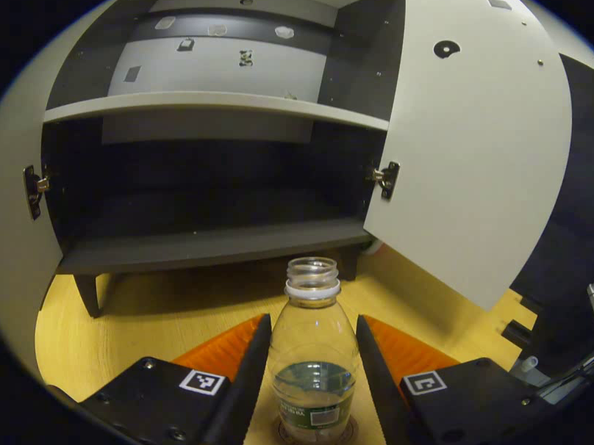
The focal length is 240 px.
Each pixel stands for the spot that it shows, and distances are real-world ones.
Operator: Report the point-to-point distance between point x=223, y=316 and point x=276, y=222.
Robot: About 0.17 m.
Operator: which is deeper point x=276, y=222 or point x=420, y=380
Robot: My answer is point x=276, y=222.
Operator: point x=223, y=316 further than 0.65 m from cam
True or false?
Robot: False
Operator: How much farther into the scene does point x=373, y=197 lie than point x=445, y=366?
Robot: My estimate is 0.26 m.
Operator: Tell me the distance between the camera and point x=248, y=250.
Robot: I'd estimate 0.27 m.
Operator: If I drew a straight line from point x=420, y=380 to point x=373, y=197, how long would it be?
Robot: 0.30 m
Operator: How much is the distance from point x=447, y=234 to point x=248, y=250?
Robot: Straight line: 0.23 m.
